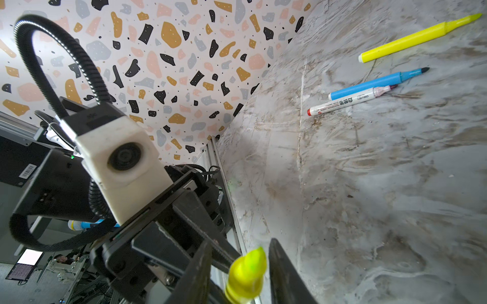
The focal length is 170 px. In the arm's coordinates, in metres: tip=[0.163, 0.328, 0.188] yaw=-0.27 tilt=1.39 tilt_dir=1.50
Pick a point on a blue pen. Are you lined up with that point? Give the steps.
Blue pen: pixel (398, 77)
Where the gripper would land if lowered vertically: (359, 293)
Gap right in the image ≈ 0.160 m
Gap up in the image ≈ 0.194 m
Image right, in the arm's axes = (cos(yaw), sin(yaw)) = (cos(-0.27), sin(-0.27)) = (0.964, -0.267)
Image up, in the arm's axes = (-sin(yaw), cos(yaw)) = (0.267, 0.964)
Move = gap right * image right + gap up * image up = 0.160 * (0.964, -0.267) + 0.194 * (0.267, 0.964) = (0.206, 0.144) m
Target = tip + move = (0.163, 0.328) + (0.206, 0.144) = (0.369, 0.472) m
Length of the move = sqrt(0.206^2 + 0.144^2) = 0.251 m
Lined up (within 0.02 m)? 0.251 >= 0.02, so no
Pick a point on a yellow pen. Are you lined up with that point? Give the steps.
Yellow pen: pixel (437, 31)
Where the gripper would land if lowered vertically: (359, 293)
Gap right in the image ≈ 0.222 m
Gap up in the image ≈ 0.223 m
Image right, in the arm's axes = (cos(yaw), sin(yaw)) = (cos(-0.27), sin(-0.27)) = (0.964, -0.267)
Image up, in the arm's axes = (-sin(yaw), cos(yaw)) = (0.267, 0.964)
Move = gap right * image right + gap up * image up = 0.222 * (0.964, -0.267) + 0.223 * (0.267, 0.964) = (0.274, 0.156) m
Target = tip + move = (0.163, 0.328) + (0.274, 0.156) = (0.437, 0.484) m
Length of the move = sqrt(0.274^2 + 0.156^2) = 0.315 m
Lined up (within 0.02 m)? 0.315 >= 0.02, so no
